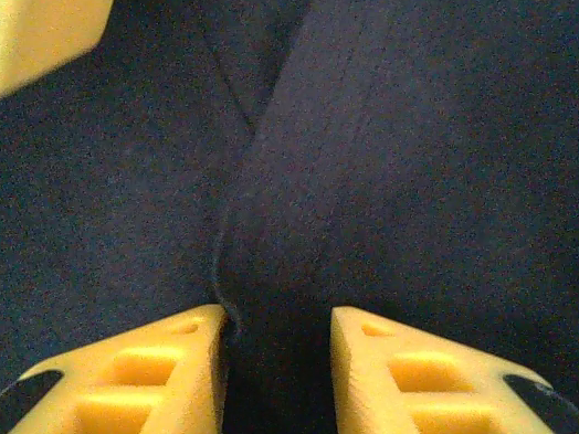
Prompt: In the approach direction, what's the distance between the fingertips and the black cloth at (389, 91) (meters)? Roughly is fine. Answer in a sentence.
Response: The forward distance from the fingertips along the gripper's pointing direction to the black cloth at (389, 91) is 0.03 meters.

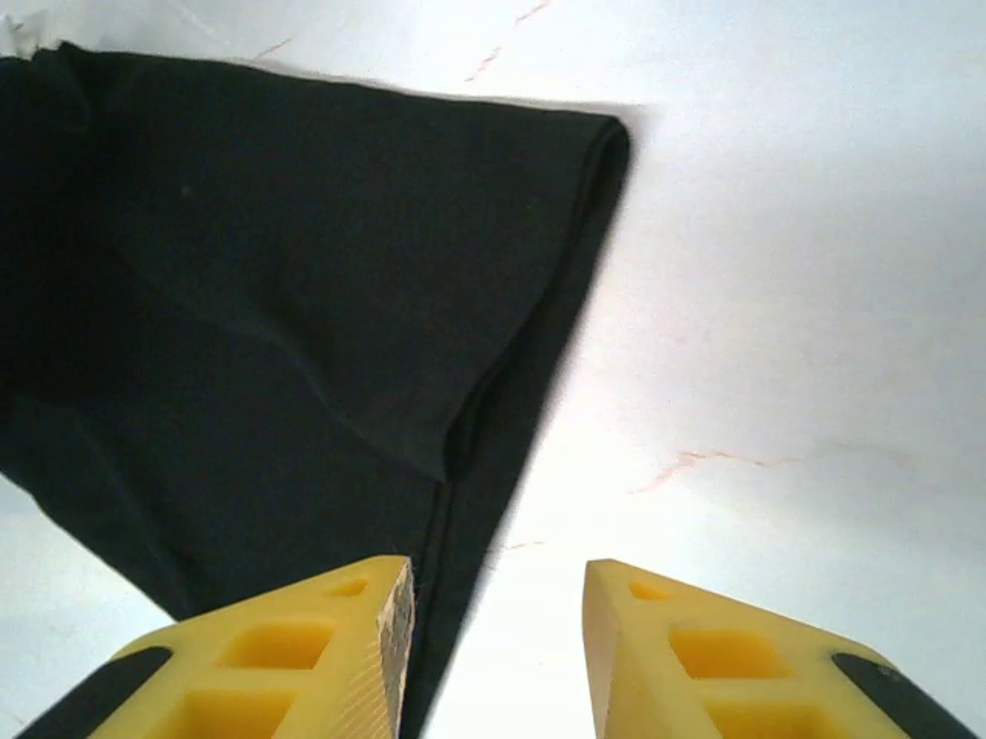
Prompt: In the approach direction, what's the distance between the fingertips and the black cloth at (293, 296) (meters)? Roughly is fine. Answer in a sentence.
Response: The forward distance from the fingertips along the gripper's pointing direction to the black cloth at (293, 296) is 0.17 meters.

